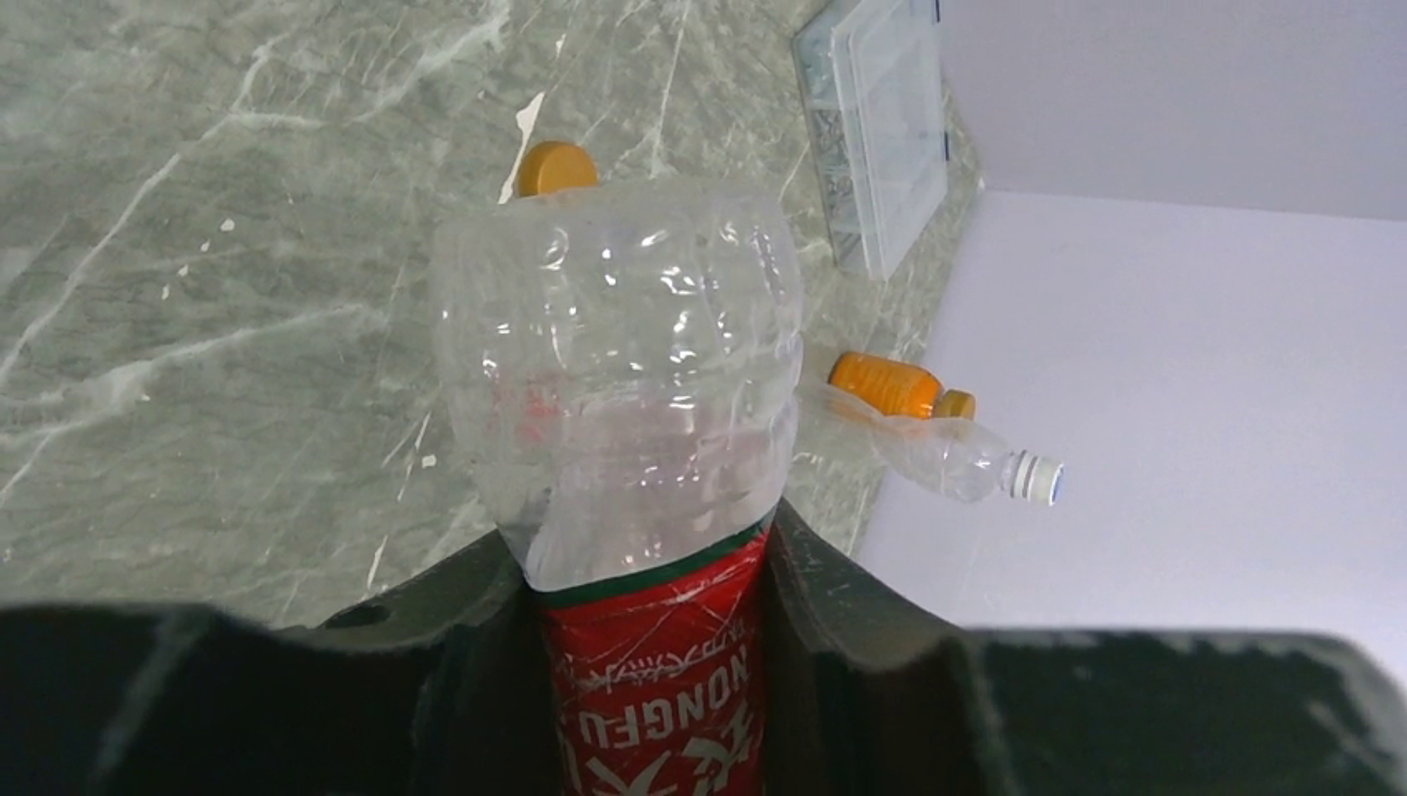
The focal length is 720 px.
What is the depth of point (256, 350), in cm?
25.7
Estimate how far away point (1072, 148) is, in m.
0.732
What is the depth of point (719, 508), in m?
0.100
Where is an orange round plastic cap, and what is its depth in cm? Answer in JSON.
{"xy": [559, 166], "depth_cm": 33.2}
